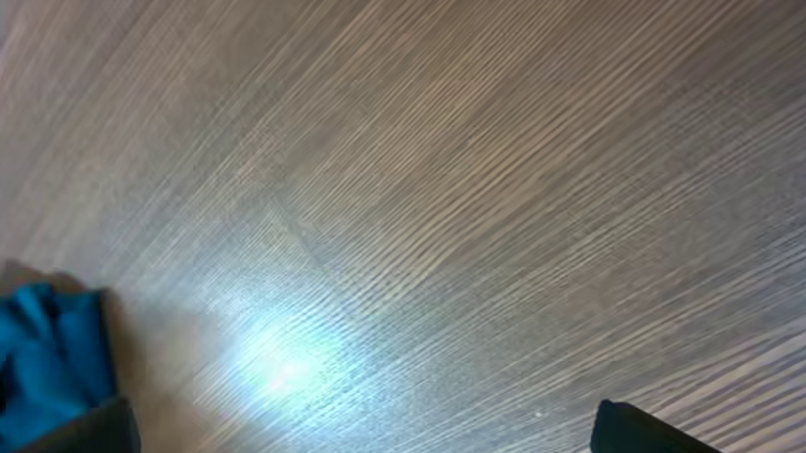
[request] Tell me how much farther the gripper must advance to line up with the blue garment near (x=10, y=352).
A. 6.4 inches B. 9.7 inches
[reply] B. 9.7 inches
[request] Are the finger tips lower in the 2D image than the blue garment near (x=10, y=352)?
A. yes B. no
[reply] A. yes
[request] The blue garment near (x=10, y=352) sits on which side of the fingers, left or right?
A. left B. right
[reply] A. left
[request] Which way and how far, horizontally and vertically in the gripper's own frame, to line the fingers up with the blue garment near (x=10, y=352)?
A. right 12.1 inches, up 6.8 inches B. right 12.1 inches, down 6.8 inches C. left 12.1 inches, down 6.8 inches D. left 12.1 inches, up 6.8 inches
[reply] C. left 12.1 inches, down 6.8 inches
